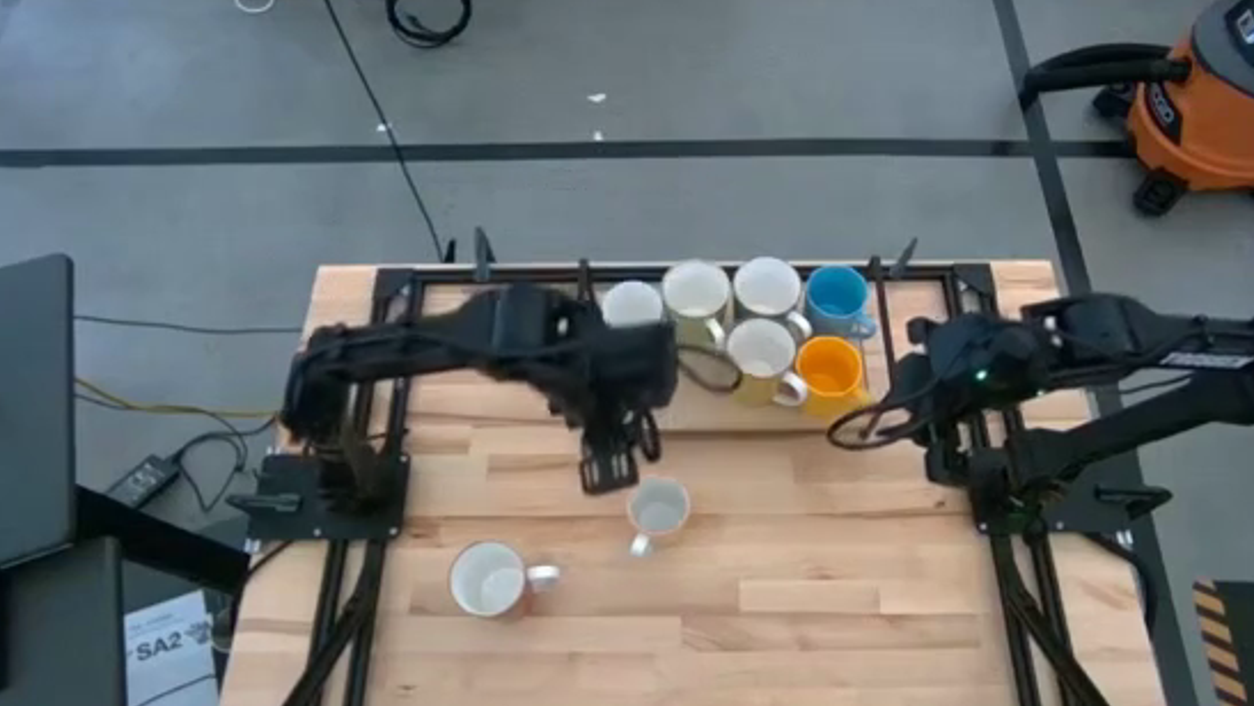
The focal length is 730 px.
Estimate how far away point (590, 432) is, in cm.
72.7
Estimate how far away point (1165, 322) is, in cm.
64.1
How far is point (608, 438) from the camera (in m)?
0.714
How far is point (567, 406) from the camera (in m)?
0.670
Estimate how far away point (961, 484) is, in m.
0.723
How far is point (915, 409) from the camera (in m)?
0.696
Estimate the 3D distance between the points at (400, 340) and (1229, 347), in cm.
71.9
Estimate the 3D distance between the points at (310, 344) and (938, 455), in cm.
58.9
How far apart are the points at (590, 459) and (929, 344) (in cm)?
37.2
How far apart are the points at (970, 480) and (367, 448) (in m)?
0.706
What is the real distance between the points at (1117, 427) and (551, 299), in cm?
66.6
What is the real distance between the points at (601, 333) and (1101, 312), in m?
0.424
